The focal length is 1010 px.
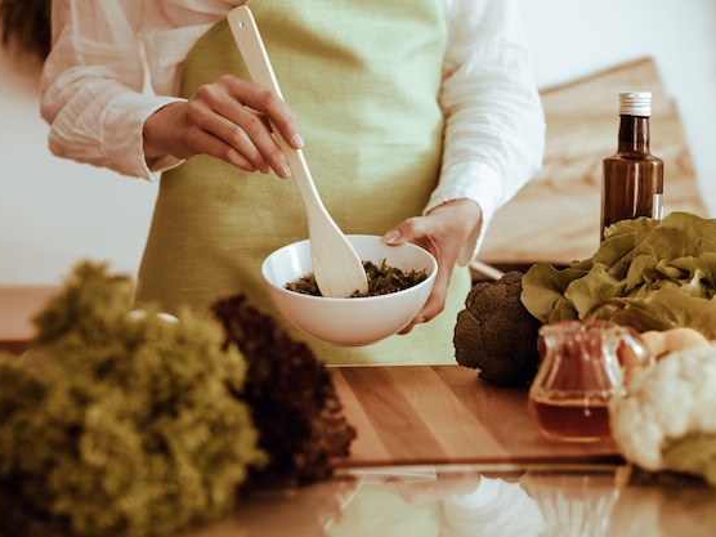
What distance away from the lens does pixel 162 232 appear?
148 centimetres

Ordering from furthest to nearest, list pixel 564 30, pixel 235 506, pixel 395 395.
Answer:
pixel 564 30 → pixel 395 395 → pixel 235 506

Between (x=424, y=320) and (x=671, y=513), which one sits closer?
(x=671, y=513)

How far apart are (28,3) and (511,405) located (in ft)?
5.51

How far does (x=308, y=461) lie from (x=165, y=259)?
0.77 metres

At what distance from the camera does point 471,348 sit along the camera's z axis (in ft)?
3.53

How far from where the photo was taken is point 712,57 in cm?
259

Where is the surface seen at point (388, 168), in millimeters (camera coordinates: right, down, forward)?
(44, -146, 1465)

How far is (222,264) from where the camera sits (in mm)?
1434

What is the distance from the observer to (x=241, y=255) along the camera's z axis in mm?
1429

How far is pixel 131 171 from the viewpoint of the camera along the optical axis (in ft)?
4.60

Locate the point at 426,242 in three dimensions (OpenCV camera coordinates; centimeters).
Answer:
(9, -3, 128)

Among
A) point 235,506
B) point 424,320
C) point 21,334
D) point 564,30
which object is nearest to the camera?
point 235,506

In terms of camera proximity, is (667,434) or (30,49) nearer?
(667,434)

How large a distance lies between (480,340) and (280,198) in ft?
1.52

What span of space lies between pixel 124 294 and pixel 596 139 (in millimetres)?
1980

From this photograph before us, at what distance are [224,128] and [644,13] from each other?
1707 millimetres

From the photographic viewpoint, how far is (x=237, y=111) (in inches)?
46.4

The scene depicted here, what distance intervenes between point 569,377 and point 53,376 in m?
0.42

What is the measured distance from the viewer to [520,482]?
808 mm

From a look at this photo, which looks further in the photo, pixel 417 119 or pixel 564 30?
pixel 564 30

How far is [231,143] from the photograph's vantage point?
46.9 inches

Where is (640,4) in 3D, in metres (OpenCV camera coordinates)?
(0.72, -0.67, 2.56)
